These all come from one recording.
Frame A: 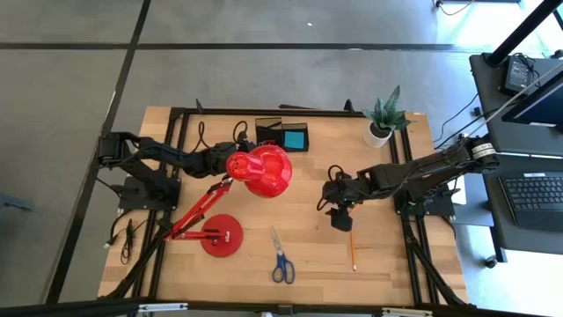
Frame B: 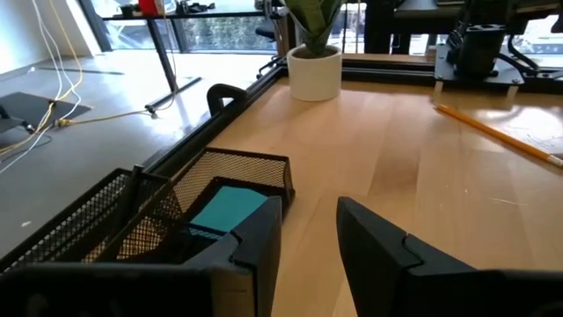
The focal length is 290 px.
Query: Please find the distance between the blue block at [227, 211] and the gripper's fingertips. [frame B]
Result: Approx. 19.9 cm.
